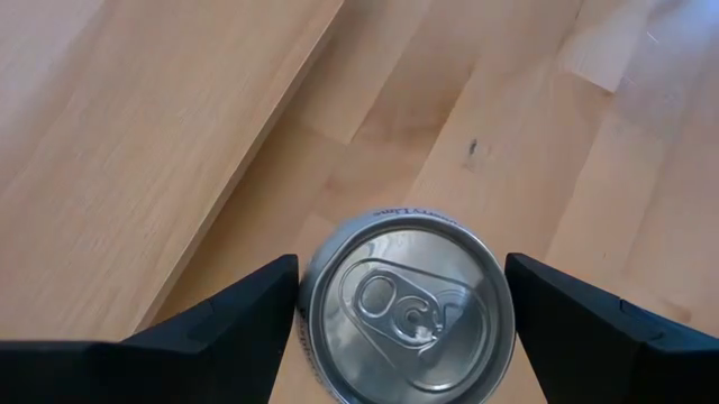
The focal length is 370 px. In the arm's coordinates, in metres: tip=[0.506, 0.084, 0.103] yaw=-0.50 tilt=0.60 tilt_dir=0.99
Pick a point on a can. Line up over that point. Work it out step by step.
Can: at (406, 309)
Spot straight below the gripper: (396, 268)
Offset right in the picture ≈ 0.001 m
Offset up in the picture ≈ -0.012 m
Picture right, in the arm's axes = (cos(yaw), sin(yaw)) = (cos(-0.50), sin(-0.50)) = (0.878, -0.479)
Picture up, in the arm's axes = (-sin(yaw), cos(yaw)) = (0.479, 0.878)
Move = offset right × picture right + offset up × picture up = 0.001 × (0.878, -0.479) + (-0.012) × (0.479, 0.878) = (-0.005, -0.011) m
Goal = tip + move = (0.506, 0.084) + (-0.005, -0.011) = (0.501, 0.073) m
Distance to move = √((-0.005)² + (-0.011)²) = 0.012 m
Lined up to begin with (within 0.02 m)? 0.012 < 0.02, so yes
